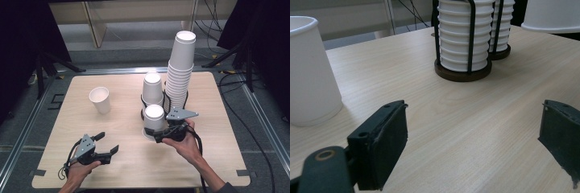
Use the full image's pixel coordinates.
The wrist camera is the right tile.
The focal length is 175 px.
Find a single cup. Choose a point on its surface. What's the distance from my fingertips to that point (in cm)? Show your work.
Where the fingertips would meet: pixel (474, 108), depth: about 11.4 cm
Single cup: pixel (311, 72), depth: about 18.2 cm
Forward = object depth - fingertip depth = 18.2 - 11.4 = 6.8 cm
Right of the fingertips: about -16.6 cm
Down from the fingertips: about -3.3 cm
Total distance = sqrt(forward^2 + right^2 + down^2) = sqrt(6.8^2 + (-16.6)^2 + (-3.3)^2) = 18.2 cm
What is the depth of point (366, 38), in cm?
155.4
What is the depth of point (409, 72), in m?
0.319
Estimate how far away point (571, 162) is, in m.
0.070
